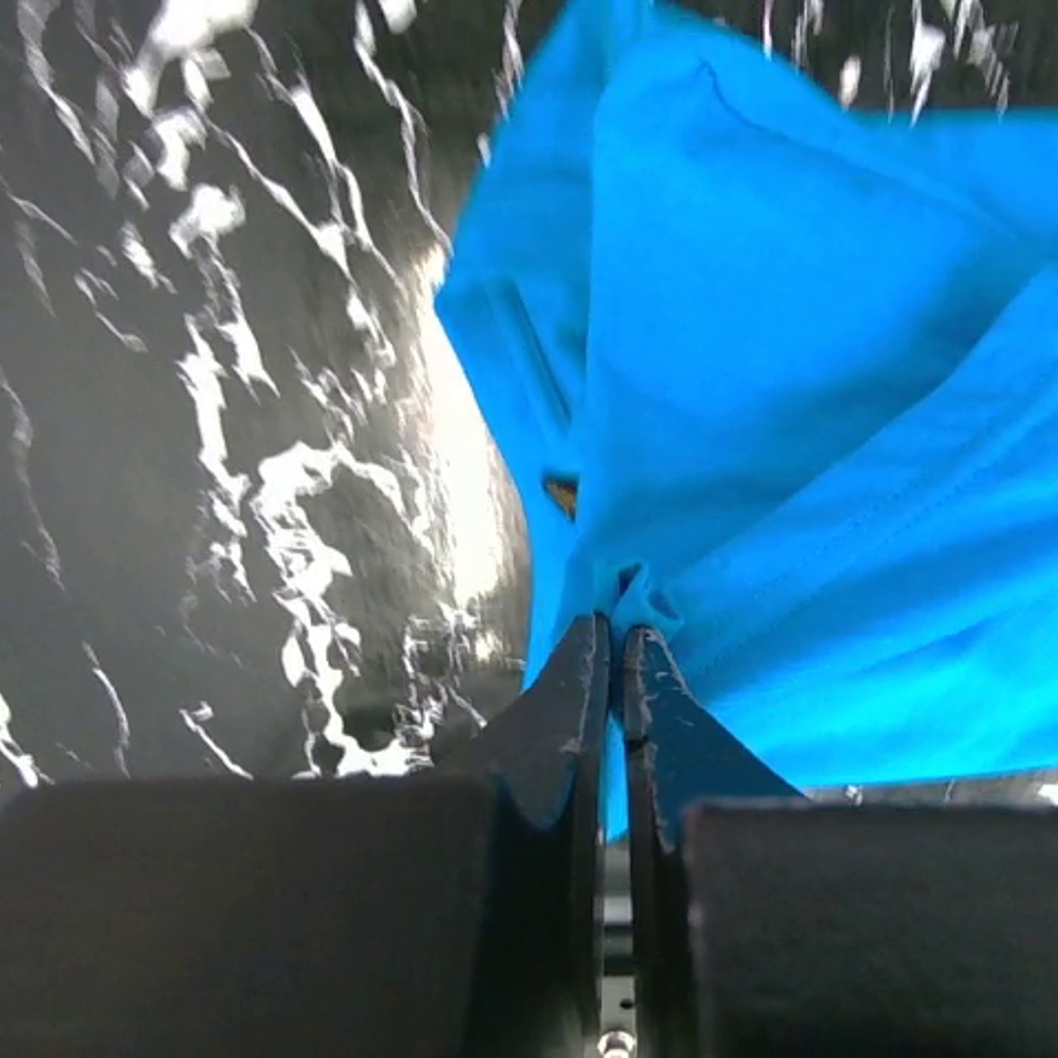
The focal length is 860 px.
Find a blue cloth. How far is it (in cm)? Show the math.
Position in the image: (940, 417)
Opposite edges: (886, 120), (886, 781)
Apparent size = 781 - 120 = 661 px
True size ~ 21.7 cm
Distance = focal length * true size / apparent size = 860 * 21.7 / 661 = 28.2 cm
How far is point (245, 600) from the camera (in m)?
0.284
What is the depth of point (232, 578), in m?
0.281
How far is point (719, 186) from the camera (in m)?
0.232
